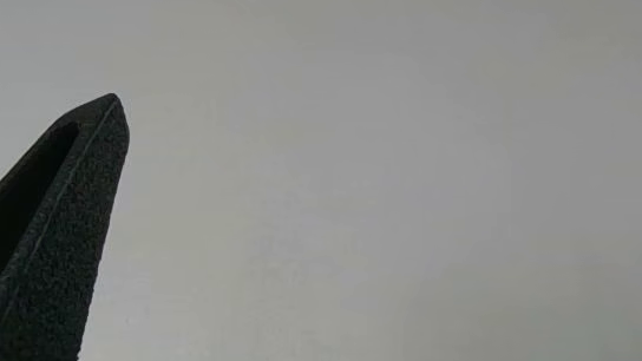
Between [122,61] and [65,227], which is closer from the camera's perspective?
[65,227]

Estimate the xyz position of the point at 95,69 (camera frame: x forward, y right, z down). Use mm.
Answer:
(336, -98, -49)

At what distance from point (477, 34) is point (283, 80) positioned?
0.315 feet

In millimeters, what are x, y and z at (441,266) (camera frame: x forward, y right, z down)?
(263, 42, 29)

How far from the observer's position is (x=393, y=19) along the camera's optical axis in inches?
14.25

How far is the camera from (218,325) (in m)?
0.25

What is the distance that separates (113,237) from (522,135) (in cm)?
16.3

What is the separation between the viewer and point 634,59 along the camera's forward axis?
340 millimetres

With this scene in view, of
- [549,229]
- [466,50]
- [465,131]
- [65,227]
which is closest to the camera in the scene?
[65,227]

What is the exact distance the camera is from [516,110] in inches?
12.50

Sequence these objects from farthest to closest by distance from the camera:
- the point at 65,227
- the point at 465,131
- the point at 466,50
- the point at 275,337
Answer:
1. the point at 466,50
2. the point at 465,131
3. the point at 275,337
4. the point at 65,227

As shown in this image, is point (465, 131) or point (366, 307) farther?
point (465, 131)

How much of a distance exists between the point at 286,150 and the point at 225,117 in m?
0.03

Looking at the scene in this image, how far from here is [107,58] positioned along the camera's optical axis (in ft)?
1.12

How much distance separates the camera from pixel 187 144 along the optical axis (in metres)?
0.30

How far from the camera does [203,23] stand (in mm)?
358

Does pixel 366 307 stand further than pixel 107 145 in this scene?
Yes

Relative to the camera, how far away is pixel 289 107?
12.51 inches

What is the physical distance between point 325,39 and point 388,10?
0.04m

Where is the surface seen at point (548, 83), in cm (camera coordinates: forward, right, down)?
(32.8, 10.1, -4.3)

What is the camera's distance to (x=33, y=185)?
0.330 feet

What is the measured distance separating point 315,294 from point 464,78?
129mm

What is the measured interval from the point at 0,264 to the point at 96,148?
2.4cm
